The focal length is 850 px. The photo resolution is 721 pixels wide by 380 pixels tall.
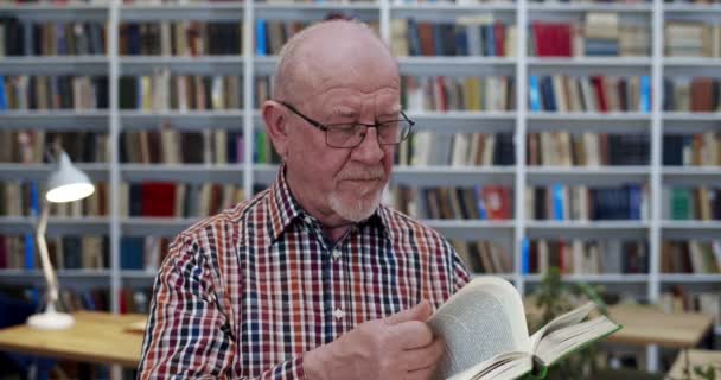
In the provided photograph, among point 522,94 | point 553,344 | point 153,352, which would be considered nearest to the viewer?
point 553,344

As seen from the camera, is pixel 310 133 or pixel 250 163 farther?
pixel 250 163

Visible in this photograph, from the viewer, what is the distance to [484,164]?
18.6 feet

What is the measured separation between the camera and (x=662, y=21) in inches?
221

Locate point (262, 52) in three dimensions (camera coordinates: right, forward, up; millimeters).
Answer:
(-655, 5695, 917)

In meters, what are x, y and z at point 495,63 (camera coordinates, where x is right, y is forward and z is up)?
(0.90, 5.71, 0.85)

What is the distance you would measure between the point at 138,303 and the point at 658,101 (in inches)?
146

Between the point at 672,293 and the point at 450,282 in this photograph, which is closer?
the point at 450,282

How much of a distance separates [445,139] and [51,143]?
2700 mm

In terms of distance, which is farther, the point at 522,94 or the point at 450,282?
the point at 522,94

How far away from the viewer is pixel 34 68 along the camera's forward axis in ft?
20.0

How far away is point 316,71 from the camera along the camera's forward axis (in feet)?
4.35

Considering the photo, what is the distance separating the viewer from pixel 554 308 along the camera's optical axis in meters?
3.28

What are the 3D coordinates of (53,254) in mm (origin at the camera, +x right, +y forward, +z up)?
(-2115, 5871, -446)

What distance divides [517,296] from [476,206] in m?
4.71

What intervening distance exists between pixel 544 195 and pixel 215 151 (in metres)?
2.24

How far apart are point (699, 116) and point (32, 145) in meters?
4.51

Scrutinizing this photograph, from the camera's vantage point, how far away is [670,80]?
231 inches

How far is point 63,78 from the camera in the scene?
229 inches

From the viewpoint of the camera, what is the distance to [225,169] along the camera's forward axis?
5730 mm

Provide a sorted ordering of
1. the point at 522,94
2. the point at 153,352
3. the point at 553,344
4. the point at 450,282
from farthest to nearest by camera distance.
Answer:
1. the point at 522,94
2. the point at 450,282
3. the point at 153,352
4. the point at 553,344

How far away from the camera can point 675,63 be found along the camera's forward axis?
563cm

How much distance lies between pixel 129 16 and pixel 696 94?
3913mm
